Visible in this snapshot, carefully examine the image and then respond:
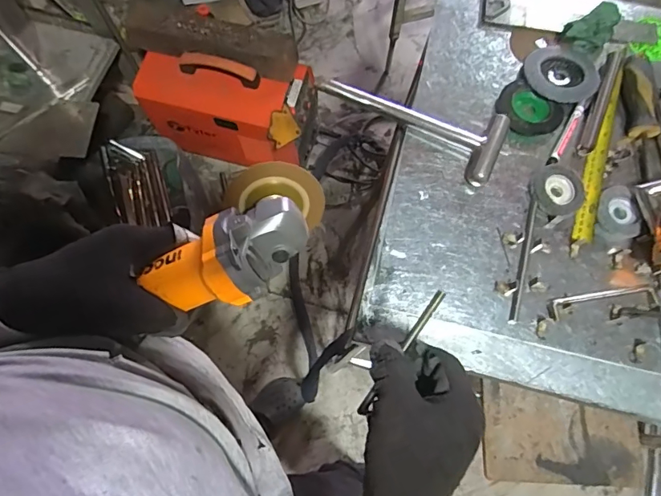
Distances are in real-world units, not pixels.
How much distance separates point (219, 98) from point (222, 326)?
66.6cm

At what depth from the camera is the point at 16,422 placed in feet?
0.838

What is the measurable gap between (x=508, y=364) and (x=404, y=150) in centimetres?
28.3

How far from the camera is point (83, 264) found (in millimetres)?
395

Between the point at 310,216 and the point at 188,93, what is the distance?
93.5cm

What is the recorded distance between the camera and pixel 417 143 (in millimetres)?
591

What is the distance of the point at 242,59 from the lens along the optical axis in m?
1.175

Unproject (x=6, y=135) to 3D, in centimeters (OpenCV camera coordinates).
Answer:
(-79.9, -27.8, 113.2)

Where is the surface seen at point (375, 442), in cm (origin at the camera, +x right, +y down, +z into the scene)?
(3.4, 14.7, 34.6)

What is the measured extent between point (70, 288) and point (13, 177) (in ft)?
3.097

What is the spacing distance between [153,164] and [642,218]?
4.028ft

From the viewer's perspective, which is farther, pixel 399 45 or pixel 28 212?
pixel 399 45

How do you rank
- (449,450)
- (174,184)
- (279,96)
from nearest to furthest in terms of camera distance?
(449,450)
(279,96)
(174,184)

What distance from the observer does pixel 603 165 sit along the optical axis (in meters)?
0.573

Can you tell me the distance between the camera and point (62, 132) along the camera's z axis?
112.8 cm

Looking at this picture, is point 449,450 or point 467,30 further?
point 467,30

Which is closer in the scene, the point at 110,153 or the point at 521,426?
the point at 521,426

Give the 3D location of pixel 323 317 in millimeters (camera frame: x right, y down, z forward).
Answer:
(-21, 213, 1410)

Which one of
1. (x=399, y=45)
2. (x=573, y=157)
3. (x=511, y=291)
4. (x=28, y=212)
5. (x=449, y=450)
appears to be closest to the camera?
(x=449, y=450)

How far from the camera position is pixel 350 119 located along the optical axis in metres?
1.579

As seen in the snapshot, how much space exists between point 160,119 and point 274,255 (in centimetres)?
109.4

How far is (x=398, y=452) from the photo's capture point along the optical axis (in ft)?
1.103

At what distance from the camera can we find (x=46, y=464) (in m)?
0.246
